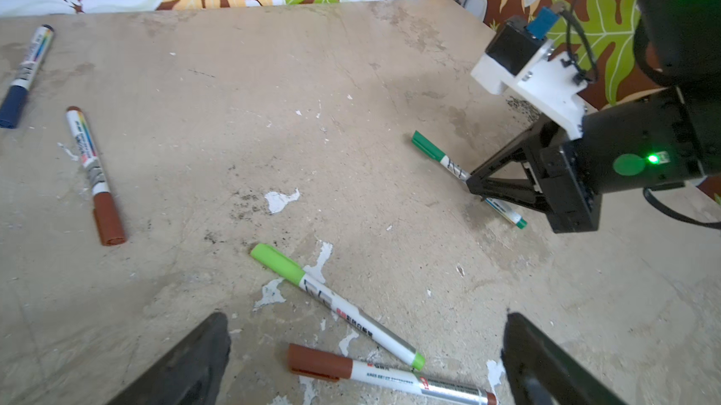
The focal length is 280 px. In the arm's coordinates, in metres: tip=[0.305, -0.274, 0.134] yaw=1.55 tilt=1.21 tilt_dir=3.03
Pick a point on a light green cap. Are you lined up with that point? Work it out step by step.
Light green cap: at (277, 264)
Where the gripper would land if lowered straight down: (323, 389)
Gap right in the image ≈ -0.040 m
Gap up in the image ≈ 0.068 m
Image right, in the arm's axes = (cos(yaw), sin(yaw)) = (cos(1.55), sin(1.55)) = (0.021, 1.000)
Image up, in the arm's axes = (-sin(yaw), cos(yaw)) = (-1.000, 0.021)
Move = gap right * image right + gap up * image up = -0.040 * (0.021, 1.000) + 0.068 * (-1.000, 0.021) = (-0.069, -0.039) m
Target = tip + move = (0.305, -0.274) + (-0.069, -0.039) = (0.236, -0.313) m
Length of the move = sqrt((-0.069)^2 + (-0.039)^2) = 0.079 m
Lined up (within 0.02 m)? 0.079 >= 0.02, so no
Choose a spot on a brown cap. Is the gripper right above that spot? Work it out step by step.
Brown cap: at (320, 361)
Where the gripper would land if lowered straight down: (323, 389)
Gap right in the image ≈ -0.004 m
Gap up in the image ≈ 0.012 m
Image right, in the arm's axes = (cos(yaw), sin(yaw)) = (cos(1.55), sin(1.55)) = (0.021, 1.000)
Image up, in the arm's axes = (-sin(yaw), cos(yaw)) = (-1.000, 0.021)
Move = gap right * image right + gap up * image up = -0.004 * (0.021, 1.000) + 0.012 * (-1.000, 0.021) = (-0.012, -0.004) m
Target = tip + move = (0.305, -0.274) + (-0.012, -0.004) = (0.293, -0.278) m
Length of the move = sqrt((-0.012)^2 + (-0.004)^2) = 0.013 m
Lined up (within 0.02 m)? 0.013 < 0.02, so yes
